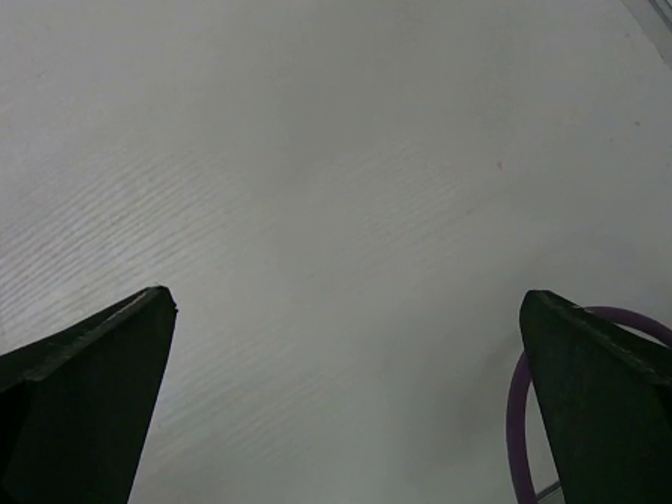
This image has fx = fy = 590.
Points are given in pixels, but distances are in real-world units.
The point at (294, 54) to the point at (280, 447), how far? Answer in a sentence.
A string stretched from the point at (294, 54) to the point at (280, 447) would measure 195 mm.
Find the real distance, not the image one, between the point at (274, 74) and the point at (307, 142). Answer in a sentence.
The straight-line distance between the point at (274, 74) and the point at (307, 142) is 40 mm.
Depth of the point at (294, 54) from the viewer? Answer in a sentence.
The point at (294, 54) lies at roughly 297 mm from the camera.
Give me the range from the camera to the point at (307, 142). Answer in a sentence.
The point at (307, 142) has a depth from the camera of 294 mm.
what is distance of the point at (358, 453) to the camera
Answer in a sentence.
From the viewpoint of this photo, the point at (358, 453) is 285 mm away.
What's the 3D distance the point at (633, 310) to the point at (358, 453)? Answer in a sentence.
The estimated distance from the point at (358, 453) to the point at (633, 310) is 149 mm.
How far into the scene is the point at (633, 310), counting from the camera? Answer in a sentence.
In camera coordinates, the point at (633, 310) has a depth of 282 mm.
